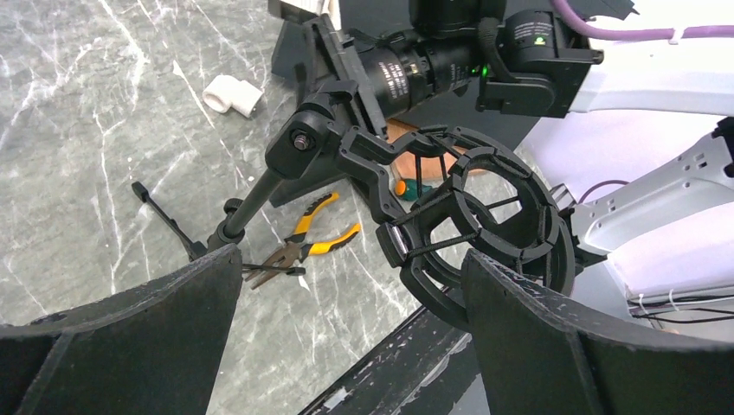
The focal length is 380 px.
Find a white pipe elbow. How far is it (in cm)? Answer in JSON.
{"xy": [230, 92], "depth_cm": 45.1}
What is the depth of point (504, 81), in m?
0.288
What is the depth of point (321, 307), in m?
0.444
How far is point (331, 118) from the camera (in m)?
0.163
